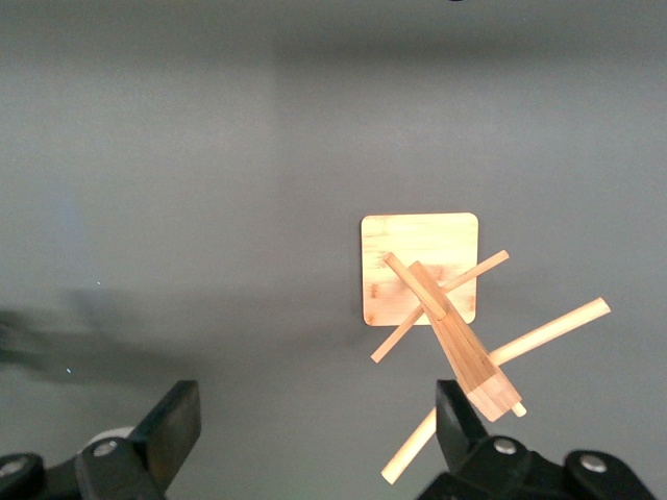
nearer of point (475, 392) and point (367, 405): Point (475, 392).
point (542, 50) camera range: 0.522m.
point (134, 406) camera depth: 0.638m.
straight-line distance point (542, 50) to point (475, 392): 0.481m.
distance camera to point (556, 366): 0.600m.
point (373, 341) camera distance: 0.603m.
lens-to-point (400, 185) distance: 0.560m.
